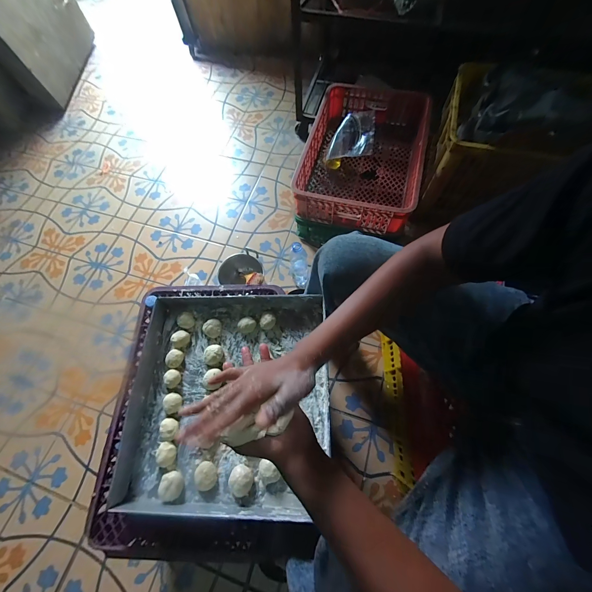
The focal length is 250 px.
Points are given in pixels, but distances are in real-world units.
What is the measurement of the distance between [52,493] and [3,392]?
1.486 feet

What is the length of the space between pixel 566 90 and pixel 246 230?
3.918 feet

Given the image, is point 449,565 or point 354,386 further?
point 354,386

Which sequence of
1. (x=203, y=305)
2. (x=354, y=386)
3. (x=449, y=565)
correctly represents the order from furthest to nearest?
(x=354, y=386) → (x=203, y=305) → (x=449, y=565)

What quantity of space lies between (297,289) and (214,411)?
2.400 ft

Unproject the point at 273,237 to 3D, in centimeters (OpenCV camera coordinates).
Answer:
(-9.9, -25.9, 113.1)

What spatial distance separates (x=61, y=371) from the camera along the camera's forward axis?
1.008 m

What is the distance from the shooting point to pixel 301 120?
1.290m

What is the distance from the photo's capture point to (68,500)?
0.784 meters

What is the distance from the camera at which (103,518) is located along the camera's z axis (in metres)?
0.542

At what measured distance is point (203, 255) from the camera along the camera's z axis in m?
1.117

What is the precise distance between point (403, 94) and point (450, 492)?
1.367m

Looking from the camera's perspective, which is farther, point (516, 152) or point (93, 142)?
point (93, 142)

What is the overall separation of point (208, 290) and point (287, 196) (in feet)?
2.323

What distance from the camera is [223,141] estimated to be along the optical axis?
1.425m

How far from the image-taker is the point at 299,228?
1.101 meters

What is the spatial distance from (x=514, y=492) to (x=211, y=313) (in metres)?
0.676

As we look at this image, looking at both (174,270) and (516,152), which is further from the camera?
(174,270)

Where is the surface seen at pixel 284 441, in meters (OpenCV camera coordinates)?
(-0.014, 0.177, 0.308)

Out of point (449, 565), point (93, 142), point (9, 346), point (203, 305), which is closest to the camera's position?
point (449, 565)

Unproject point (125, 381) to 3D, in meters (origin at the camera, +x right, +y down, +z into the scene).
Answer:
(-0.453, 0.226, 0.675)

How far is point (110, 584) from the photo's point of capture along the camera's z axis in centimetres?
70.9

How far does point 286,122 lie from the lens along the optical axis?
4.722 ft
